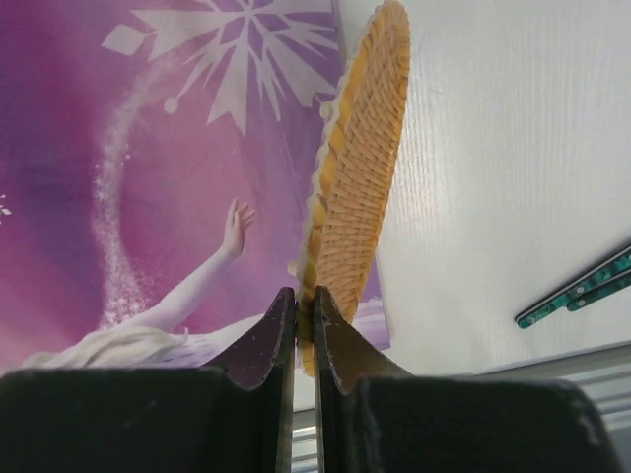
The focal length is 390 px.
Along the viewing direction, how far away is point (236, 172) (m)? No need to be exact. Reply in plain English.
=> Seen from the camera, point (236, 172) lies at a depth of 0.27 metres.
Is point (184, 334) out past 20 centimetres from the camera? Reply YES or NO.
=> YES
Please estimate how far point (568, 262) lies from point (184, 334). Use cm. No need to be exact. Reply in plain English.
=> In the real scene, point (568, 262) and point (184, 334) are separated by 33 centimetres, point to point.
